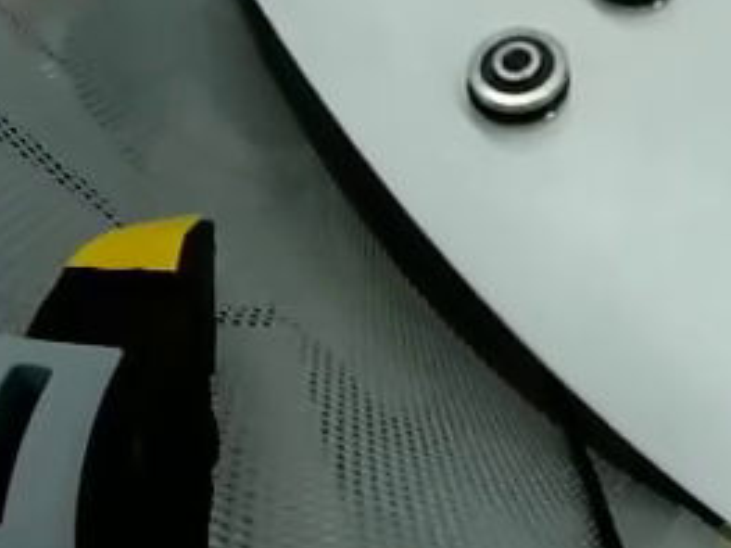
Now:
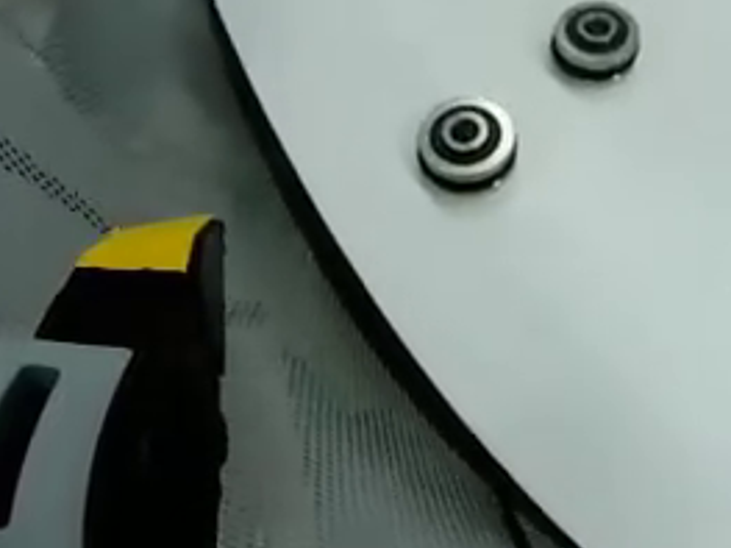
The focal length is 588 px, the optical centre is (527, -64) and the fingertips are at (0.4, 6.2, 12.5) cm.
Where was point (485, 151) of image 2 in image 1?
[537, 80]
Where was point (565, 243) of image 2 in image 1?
[614, 183]
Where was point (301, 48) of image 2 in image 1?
[333, 4]
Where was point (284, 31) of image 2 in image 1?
out of view
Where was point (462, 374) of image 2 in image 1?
[533, 313]
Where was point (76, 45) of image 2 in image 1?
[92, 47]
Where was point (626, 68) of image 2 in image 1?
out of view
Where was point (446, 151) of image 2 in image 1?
[497, 82]
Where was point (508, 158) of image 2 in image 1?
[561, 86]
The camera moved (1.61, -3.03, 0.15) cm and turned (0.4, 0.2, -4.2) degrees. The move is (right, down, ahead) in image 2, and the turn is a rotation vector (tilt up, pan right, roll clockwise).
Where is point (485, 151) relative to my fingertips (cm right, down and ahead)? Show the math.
In image 1: (537, 80)
Lens distortion: too large to triangulate
Estimated depth ~ 23.0 cm
Right of the camera ~ -1.7 cm
Down from the camera ~ 8.8 cm
Offset = (right, down, depth) - fingertips = (-1.7, 8.8, 23.0) - (0.4, 6.2, 12.5) = (-2.1, 2.6, 10.5) cm
Is that point where the fingertips would close? no
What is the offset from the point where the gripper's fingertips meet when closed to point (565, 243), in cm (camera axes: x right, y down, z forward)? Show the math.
In image 1: (614, 183)
Lens distortion: too large to triangulate
Estimated depth ~ 21.6 cm
Right of the camera ~ 1.6 cm
Down from the camera ~ 12.5 cm
Offset = (right, down, depth) - fingertips = (1.6, 12.5, 21.6) - (0.4, 6.2, 12.5) = (1.2, 6.3, 9.1) cm
Is that point where the fingertips would close? no
